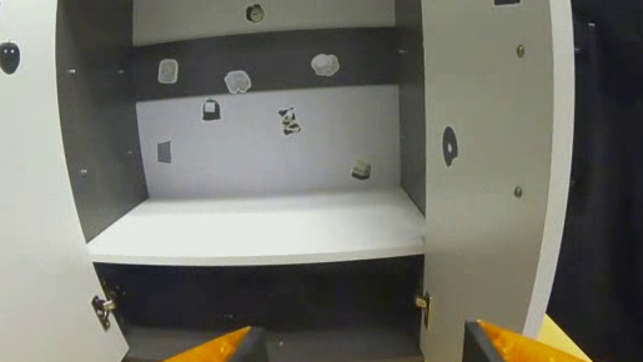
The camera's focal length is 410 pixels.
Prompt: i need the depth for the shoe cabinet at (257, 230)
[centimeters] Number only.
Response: 56.1

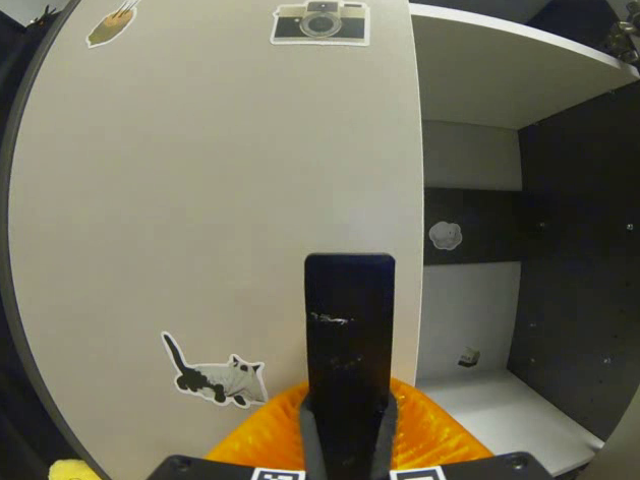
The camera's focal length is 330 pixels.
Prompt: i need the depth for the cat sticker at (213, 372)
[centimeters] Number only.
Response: 14.4

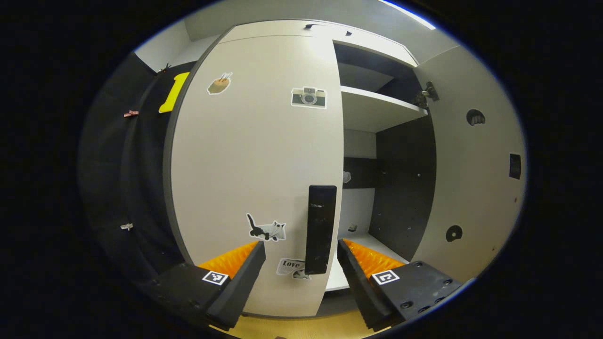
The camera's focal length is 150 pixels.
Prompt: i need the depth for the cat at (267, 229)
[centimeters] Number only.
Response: 18.4

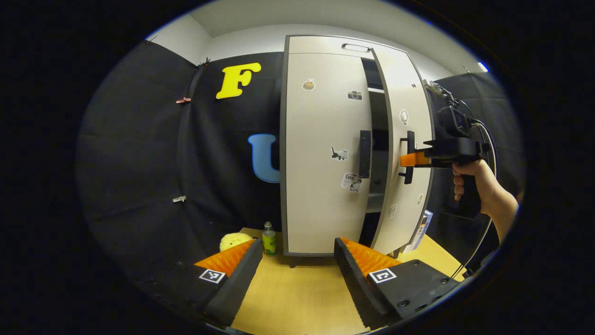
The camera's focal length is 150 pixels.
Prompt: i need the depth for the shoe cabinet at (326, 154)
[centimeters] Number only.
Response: 41.1

